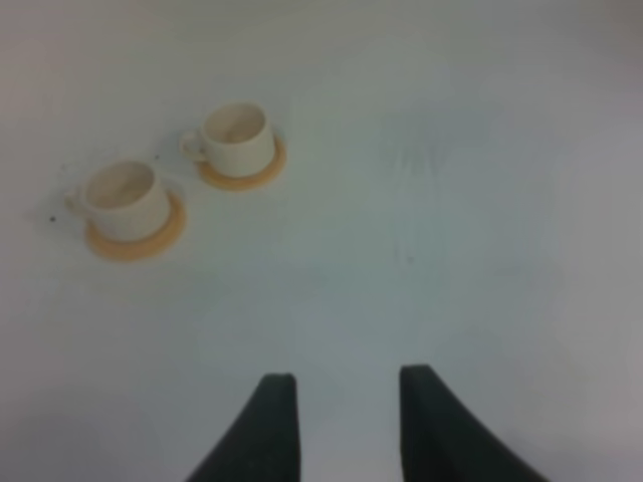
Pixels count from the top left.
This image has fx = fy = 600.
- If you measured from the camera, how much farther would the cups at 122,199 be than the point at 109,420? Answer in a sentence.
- Compared with the point at 109,420, the cups at 122,199 is farther from the lens by 8.8 centimetres.
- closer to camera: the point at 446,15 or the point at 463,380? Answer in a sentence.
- For the point at 446,15 versus the point at 463,380, closer to the camera is the point at 463,380.
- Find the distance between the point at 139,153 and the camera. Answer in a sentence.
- The point at 139,153 sits 51.3 centimetres from the camera.
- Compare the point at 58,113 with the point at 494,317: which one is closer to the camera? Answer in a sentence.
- From the camera's viewpoint, the closer of the point at 58,113 and the point at 494,317 is the point at 494,317.
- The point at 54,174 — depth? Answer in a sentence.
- Along the camera's viewing axis, the point at 54,174 is 50.2 centimetres out.
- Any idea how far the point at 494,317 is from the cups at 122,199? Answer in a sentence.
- The real-world distance between the point at 494,317 and the cups at 122,199 is approximately 27.8 centimetres.
